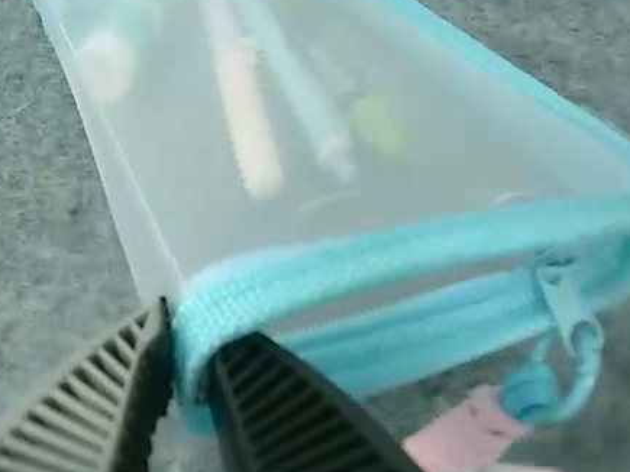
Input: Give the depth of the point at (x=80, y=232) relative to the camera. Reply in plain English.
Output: About 207 mm.
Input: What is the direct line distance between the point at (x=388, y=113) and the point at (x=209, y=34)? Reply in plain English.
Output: Close to 69 mm.
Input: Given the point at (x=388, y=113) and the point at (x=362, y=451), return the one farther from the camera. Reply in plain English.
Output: I think the point at (x=388, y=113).
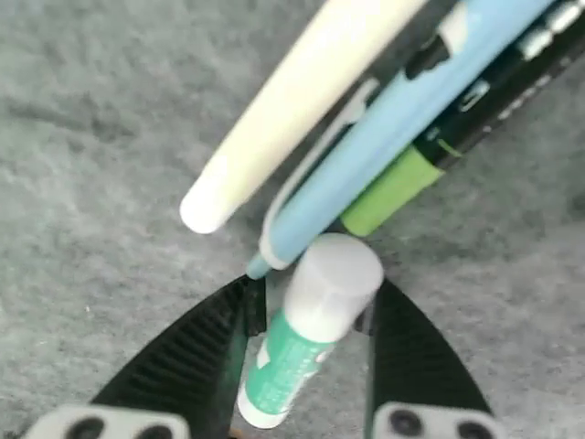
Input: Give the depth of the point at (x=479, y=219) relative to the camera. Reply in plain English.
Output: About 106 mm.
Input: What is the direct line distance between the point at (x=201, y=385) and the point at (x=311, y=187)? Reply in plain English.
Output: Close to 49 mm.
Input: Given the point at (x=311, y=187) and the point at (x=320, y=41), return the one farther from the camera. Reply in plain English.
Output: I think the point at (x=311, y=187).
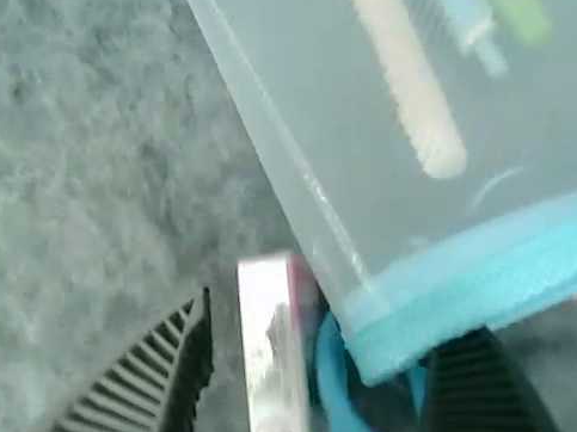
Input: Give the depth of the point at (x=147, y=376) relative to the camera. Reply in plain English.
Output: About 98 mm.
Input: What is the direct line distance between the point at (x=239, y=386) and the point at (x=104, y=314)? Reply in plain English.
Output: Close to 45 mm.
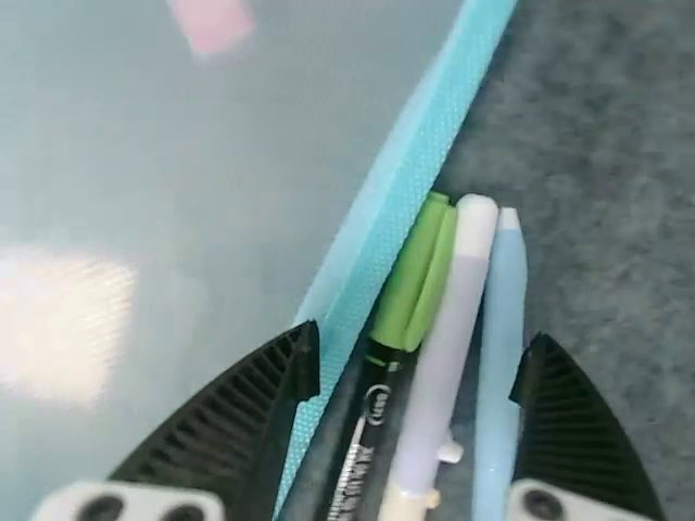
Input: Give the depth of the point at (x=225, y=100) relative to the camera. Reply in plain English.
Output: About 151 mm.
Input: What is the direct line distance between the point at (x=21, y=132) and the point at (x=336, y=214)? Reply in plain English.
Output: Close to 100 mm.
